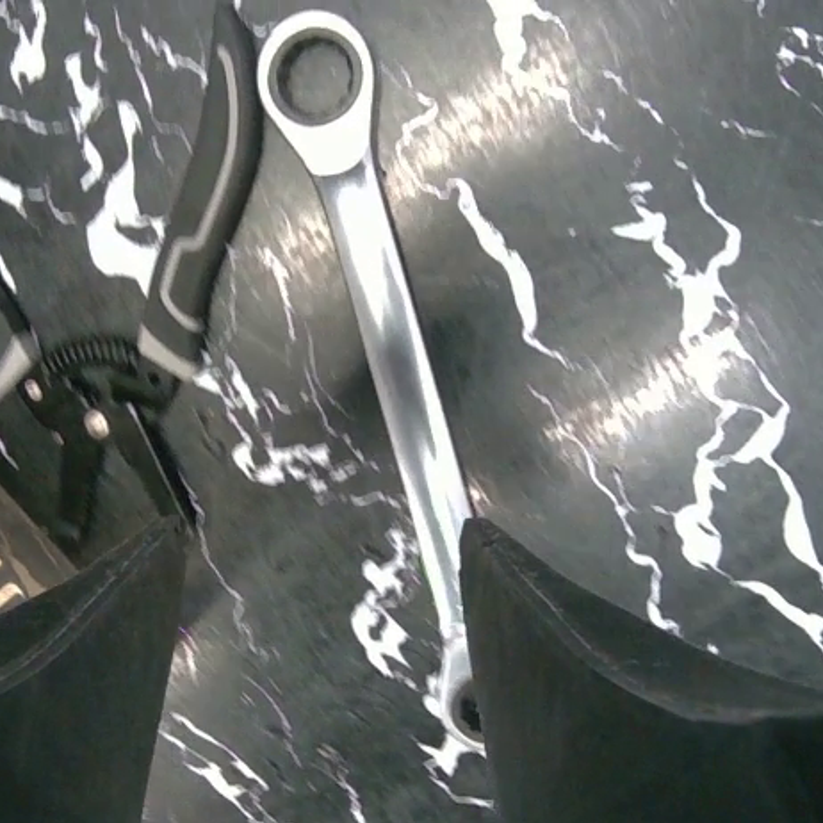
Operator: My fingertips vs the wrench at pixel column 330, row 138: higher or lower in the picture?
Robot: lower
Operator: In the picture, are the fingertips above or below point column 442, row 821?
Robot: above
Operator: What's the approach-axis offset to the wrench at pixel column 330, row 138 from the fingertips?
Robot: about 11.7 centimetres
